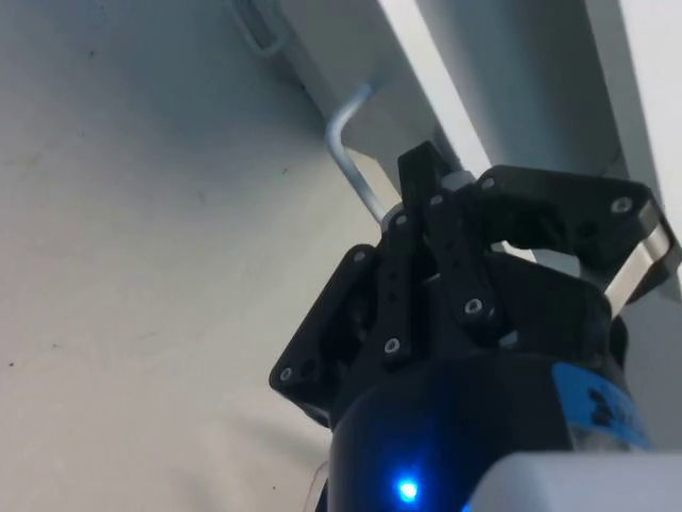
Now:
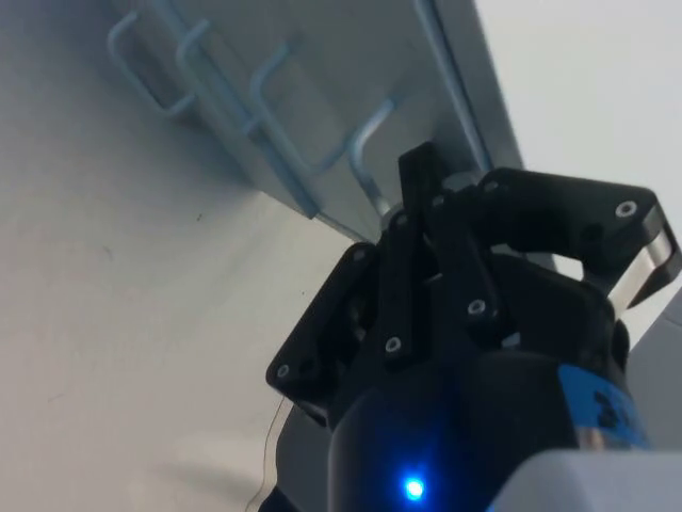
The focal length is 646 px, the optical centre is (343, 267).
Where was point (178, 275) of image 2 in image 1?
[262, 227]
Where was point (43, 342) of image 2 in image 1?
[138, 279]
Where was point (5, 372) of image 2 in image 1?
[104, 305]
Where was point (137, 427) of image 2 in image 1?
[218, 375]
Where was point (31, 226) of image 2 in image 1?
[134, 164]
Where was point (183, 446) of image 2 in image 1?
[259, 401]
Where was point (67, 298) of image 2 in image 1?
[162, 238]
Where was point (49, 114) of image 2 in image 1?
[156, 58]
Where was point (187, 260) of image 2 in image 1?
[271, 213]
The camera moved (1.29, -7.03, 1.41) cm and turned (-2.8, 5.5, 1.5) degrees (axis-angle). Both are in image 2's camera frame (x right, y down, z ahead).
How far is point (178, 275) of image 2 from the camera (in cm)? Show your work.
Match in image 1: (262, 227)
Lens distortion: small
With the camera's turn undone = (262, 227) rotated by (2.8, -5.5, -1.5) degrees = (196, 197)
Shift in y = 197 − 275 = -78 px
Pixels from centre = 197 − 267 = -70 px
Depth = (focal length × move down − pixels from centre × move ahead) ÷ shift = (646 × (-7.03) − (-70) × 1.41) ÷ (-78) = (-4541.38 − (-98.7)) ÷ (-78) = -4442.68 ÷ (-78) = 57.0 cm
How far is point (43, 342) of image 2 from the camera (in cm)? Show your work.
Match in image 1: (138, 279)
Lens distortion: small
With the camera's turn undone = (138, 279) rotated by (2.8, -5.5, -1.5) degrees = (67, 254)
Shift in y = 254 − 342 = -88 px
Pixels from centre = 254 − 267 = -13 px
Depth = (focal length × move down − pixels from centre × move ahead) ÷ shift = (646 × (-7.03) − (-13) × 1.41) ÷ (-88) = (-4541.38 − (-18.33)) ÷ (-88) = -4523.05 ÷ (-88) = 51.4 cm
